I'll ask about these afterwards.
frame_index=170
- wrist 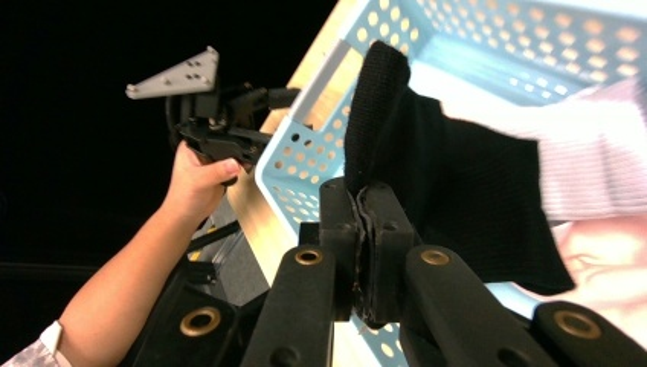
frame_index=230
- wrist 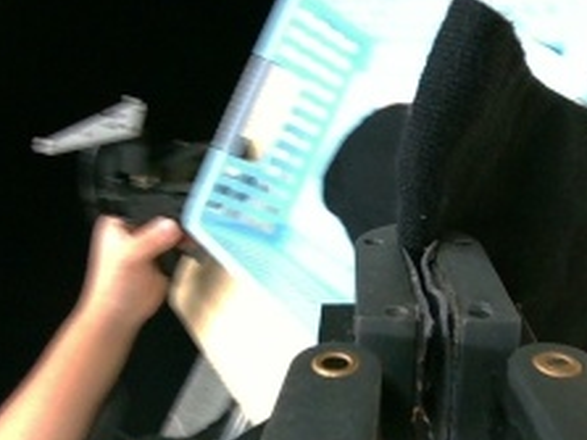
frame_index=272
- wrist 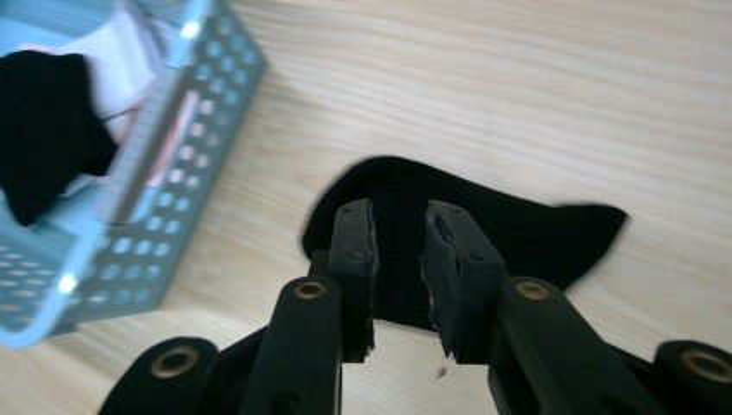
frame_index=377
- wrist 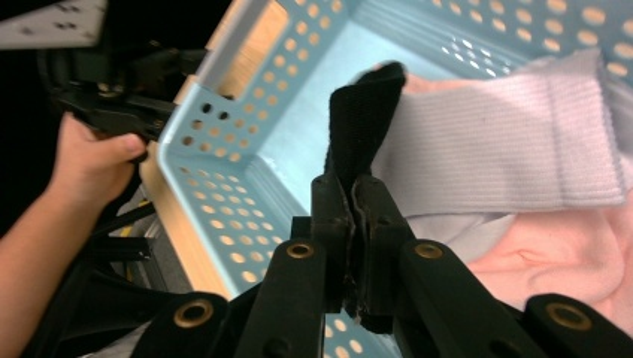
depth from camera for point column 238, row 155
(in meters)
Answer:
Approximately 0.29 meters.
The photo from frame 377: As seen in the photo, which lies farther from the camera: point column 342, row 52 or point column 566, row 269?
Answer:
Point column 342, row 52.
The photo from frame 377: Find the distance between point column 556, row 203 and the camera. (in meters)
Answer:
Approximately 0.15 meters.
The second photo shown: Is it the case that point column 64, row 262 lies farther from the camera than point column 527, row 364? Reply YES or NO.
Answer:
YES.
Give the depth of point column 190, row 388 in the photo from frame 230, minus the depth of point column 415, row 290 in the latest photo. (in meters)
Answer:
1.64 meters.
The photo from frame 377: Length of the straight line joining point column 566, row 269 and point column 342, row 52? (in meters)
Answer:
Approximately 0.21 meters.
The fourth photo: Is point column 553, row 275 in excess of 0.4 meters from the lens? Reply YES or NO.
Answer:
NO.
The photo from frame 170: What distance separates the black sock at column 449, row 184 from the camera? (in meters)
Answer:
Approximately 0.22 meters.
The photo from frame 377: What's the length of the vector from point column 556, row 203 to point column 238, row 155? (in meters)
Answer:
Approximately 0.23 meters.
